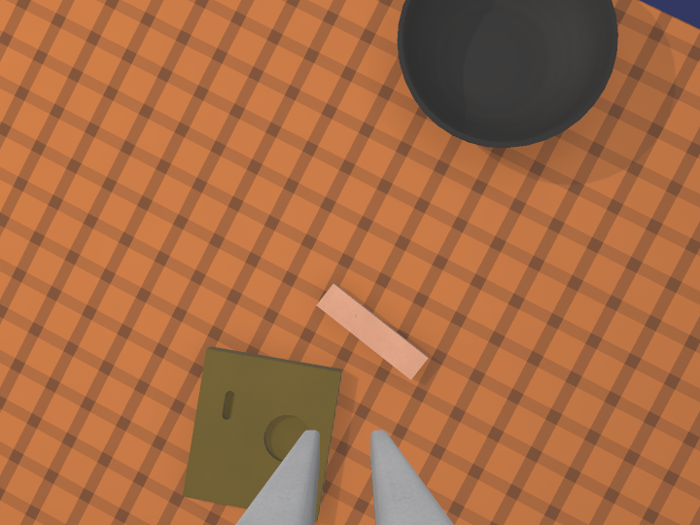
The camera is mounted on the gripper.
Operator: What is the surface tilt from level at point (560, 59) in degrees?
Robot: 31°.
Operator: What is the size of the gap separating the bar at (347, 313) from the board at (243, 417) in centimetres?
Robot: 2.5 cm.
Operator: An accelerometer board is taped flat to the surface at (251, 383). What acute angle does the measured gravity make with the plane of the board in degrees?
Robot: 90°.
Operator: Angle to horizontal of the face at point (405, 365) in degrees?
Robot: 0°.
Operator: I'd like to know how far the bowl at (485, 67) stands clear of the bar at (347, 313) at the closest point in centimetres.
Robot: 12.6 cm.
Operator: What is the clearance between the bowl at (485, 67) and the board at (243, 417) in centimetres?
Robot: 17.4 cm.
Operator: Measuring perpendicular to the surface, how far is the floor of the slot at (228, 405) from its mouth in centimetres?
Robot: 0.4 cm.
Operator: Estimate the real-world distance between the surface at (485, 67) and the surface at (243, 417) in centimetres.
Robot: 29.5 cm.
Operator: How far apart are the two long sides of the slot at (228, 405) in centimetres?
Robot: 0.7 cm.
